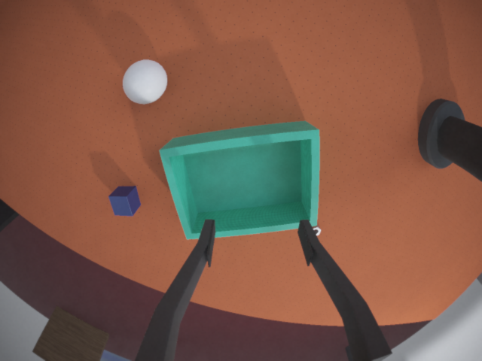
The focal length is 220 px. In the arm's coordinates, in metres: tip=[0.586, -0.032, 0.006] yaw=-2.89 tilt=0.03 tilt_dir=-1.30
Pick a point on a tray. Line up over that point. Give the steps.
Tray: pixel (245, 178)
Going straight down, the gripper lands at: (253, 190)
Gap right in the picture ~ -0.010 m
Gap up in the picture ~ 0.014 m
Picture right, in the arm's axes = (cos(yaw), sin(yaw)) = (cos(-2.89), sin(-2.89)) = (-0.969, -0.249)
Picture up, in the arm's axes = (-sin(yaw), cos(yaw)) = (0.249, -0.969)
Move = gap right * picture right + gap up * picture up = -0.010 * (-0.969, -0.249) + 0.014 * (0.249, -0.969) = (0.013, -0.011) m
Target = tip + move = (0.586, -0.032) + (0.013, -0.011) = (0.599, -0.043) m
Length of the move = sqrt(0.013**2 + (-0.011)**2) = 0.017 m
Lined up to begin with (within 0.02 m)? 0.017 < 0.02, so yes
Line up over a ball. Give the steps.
Ball: pixel (144, 81)
Going straight down, the gripper lands at: (253, 190)
Gap right in the picture ~ -0.090 m
Gap up in the picture ~ 0.113 m
Picture right, in the arm's axes = (cos(yaw), sin(yaw)) = (cos(-2.89), sin(-2.89)) = (-0.969, -0.249)
Picture up, in the arm's axes = (-sin(yaw), cos(yaw)) = (0.249, -0.969)
Move = gap right * picture right + gap up * picture up = -0.090 * (-0.969, -0.249) + 0.113 * (0.249, -0.969) = (0.115, -0.087) m
Target = tip + move = (0.586, -0.032) + (0.115, -0.087) = (0.701, -0.119) m
Length of the move = sqrt(0.115**2 + (-0.087)**2) = 0.144 m
Lined up to begin with (within 0.02 m)? 0.144 >= 0.02, so no
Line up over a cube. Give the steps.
Cube: pixel (125, 201)
Going straight down, the gripper lands at: (253, 190)
Gap right in the picture ~ -0.136 m
Gap up in the picture ~ -0.004 m
Picture right, in the arm's axes = (cos(yaw), sin(yaw)) = (cos(-2.89), sin(-2.89)) = (-0.969, -0.249)
Picture up, in the arm's axes = (-sin(yaw), cos(yaw)) = (0.249, -0.969)
Move = gap right * picture right + gap up * picture up = -0.136 * (-0.969, -0.249) + (-0.004) * (0.249, -0.969) = (0.131, 0.038) m
Target = tip + move = (0.586, -0.032) + (0.131, 0.038) = (0.717, 0.006) m
Length of the move = sqrt(0.131**2 + 0.038**2) = 0.136 m
Lined up to begin with (within 0.02 m)? 0.136 >= 0.02, so no
